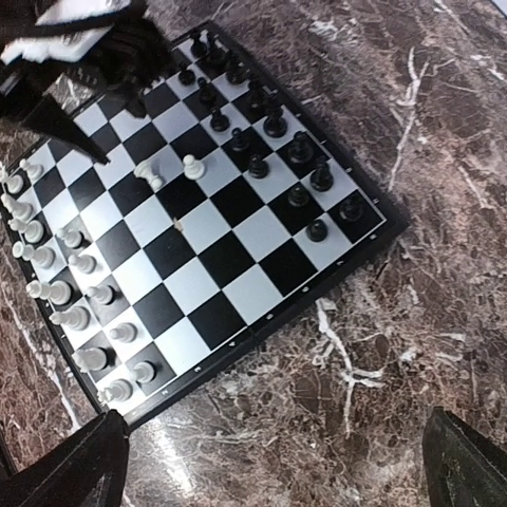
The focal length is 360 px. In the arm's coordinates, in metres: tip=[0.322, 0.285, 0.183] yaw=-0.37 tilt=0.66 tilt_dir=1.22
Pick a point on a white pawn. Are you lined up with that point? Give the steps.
White pawn: at (86, 263)
Where the gripper would land, going straight down: (281, 372)
Error right in the image ≈ -0.152 m
Error up in the image ≈ 0.080 m
Image right, in the arm's axes = (cos(yaw), sin(yaw)) = (cos(-0.37), sin(-0.37)) = (0.932, -0.362)
Image up, in the arm's axes = (-sin(yaw), cos(yaw)) = (0.362, 0.932)
Move = error right × image right + error up × image up = -0.152 × (0.932, -0.362) + 0.080 × (0.362, 0.932) = (-0.113, 0.130) m
Target = tip + move = (0.322, 0.285) + (-0.113, 0.130) = (0.209, 0.415) m
Length of the move = √((-0.113)² + 0.130²) = 0.172 m
Lined up (within 0.02 m)? 0.172 ≥ 0.02, so no
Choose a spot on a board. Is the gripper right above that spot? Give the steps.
Board: at (210, 261)
Where the gripper would land, going straight down: (281, 372)
Error right in the image ≈ -0.050 m
Error up in the image ≈ 0.082 m
Image right, in the arm's axes = (cos(yaw), sin(yaw)) = (cos(-0.37), sin(-0.37)) = (0.932, -0.362)
Image up, in the arm's axes = (-sin(yaw), cos(yaw)) = (0.362, 0.932)
Move = error right × image right + error up × image up = -0.050 × (0.932, -0.362) + 0.082 × (0.362, 0.932) = (-0.017, 0.095) m
Target = tip + move = (0.322, 0.285) + (-0.017, 0.095) = (0.305, 0.380) m
Length of the move = √((-0.017)² + 0.095²) = 0.097 m
Lined up (within 0.02 m)? 0.097 ≥ 0.02, so no
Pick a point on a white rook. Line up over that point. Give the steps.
White rook: at (76, 317)
Where the gripper would land, going straight down: (281, 372)
Error right in the image ≈ -0.156 m
Error up in the image ≈ 0.037 m
Image right, in the arm's axes = (cos(yaw), sin(yaw)) = (cos(-0.37), sin(-0.37)) = (0.932, -0.362)
Image up, in the arm's axes = (-sin(yaw), cos(yaw)) = (0.362, 0.932)
Move = error right × image right + error up × image up = -0.156 × (0.932, -0.362) + 0.037 × (0.362, 0.932) = (-0.132, 0.091) m
Target = tip + move = (0.322, 0.285) + (-0.132, 0.091) = (0.190, 0.376) m
Length of the move = √((-0.132)² + 0.091²) = 0.160 m
Lined up before the move (within 0.02 m)? 0.160 ≥ 0.02, so no
